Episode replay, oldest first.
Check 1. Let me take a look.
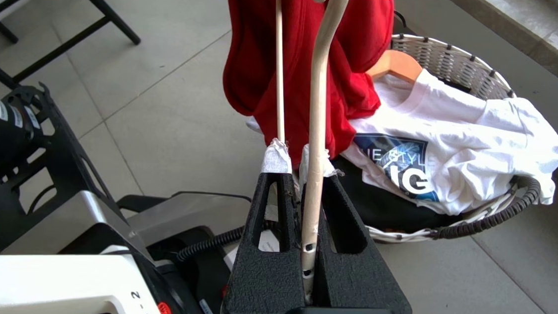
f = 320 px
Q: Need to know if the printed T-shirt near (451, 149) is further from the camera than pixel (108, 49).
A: no
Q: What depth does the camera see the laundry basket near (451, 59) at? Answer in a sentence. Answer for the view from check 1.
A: It's roughly 21.8 in from the lens.
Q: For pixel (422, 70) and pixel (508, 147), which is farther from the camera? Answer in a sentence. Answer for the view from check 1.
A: That's pixel (422, 70).
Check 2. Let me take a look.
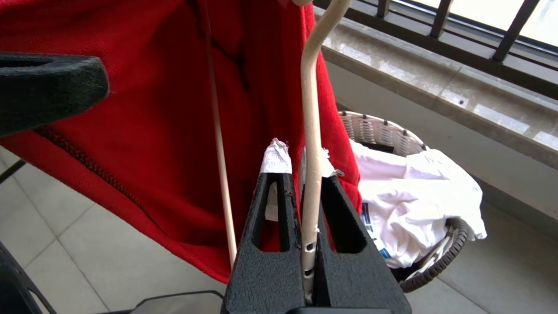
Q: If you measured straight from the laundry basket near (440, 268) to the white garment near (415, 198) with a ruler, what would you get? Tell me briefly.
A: Approximately 5.0 in.
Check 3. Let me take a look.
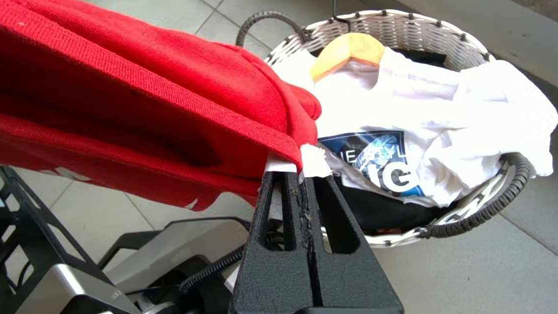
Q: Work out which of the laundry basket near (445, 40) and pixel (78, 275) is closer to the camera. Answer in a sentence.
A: It's pixel (78, 275).
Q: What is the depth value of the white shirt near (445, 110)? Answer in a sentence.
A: I'd estimate 16.9 in.
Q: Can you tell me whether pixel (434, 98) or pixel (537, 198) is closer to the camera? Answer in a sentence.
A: Pixel (434, 98) is closest.
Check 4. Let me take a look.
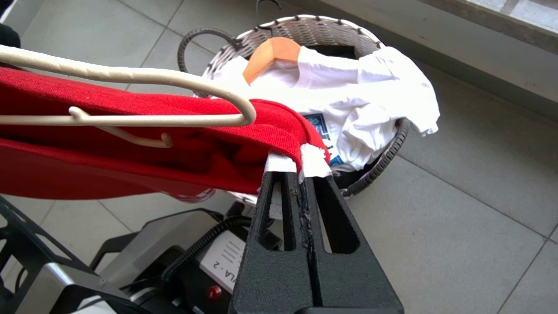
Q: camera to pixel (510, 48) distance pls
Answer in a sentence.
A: The camera is 24.7 in from pixel (510, 48).
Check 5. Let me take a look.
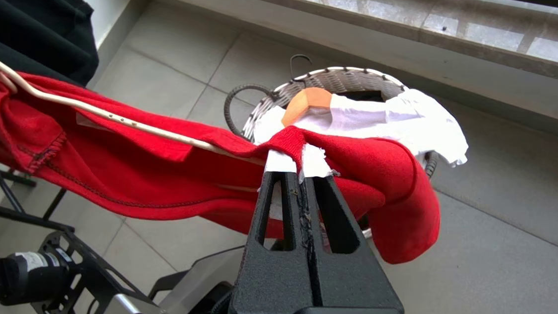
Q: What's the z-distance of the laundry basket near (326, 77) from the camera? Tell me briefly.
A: Close to 26.9 in.
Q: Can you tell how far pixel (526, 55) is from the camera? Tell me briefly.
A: 23.7 in or so.
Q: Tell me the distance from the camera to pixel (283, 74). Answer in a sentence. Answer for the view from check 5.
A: That's 43.9 in.
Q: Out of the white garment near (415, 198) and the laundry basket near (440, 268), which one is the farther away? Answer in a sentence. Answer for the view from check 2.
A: The white garment sits farther back.
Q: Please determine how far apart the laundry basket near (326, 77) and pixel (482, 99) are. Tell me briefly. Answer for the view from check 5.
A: Around 16.5 in.
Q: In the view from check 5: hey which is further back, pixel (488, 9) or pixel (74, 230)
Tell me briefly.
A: pixel (74, 230)
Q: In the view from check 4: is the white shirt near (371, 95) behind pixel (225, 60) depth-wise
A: no
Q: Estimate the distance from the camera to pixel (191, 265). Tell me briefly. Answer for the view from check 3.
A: Around 23.0 in.
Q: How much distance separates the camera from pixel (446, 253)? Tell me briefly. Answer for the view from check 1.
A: Maybe 29.2 in.
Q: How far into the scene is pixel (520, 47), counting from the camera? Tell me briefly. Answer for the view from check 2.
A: Maybe 25.6 in.
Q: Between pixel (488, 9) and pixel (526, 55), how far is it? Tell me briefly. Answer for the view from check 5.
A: ~4.8 in
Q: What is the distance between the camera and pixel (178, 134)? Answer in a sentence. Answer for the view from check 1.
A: Its depth is about 38.3 in.
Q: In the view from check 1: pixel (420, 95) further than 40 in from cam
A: no
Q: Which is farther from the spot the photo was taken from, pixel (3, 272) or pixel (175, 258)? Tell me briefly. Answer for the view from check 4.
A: Probably pixel (175, 258).
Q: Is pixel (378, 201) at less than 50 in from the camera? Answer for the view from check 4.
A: yes
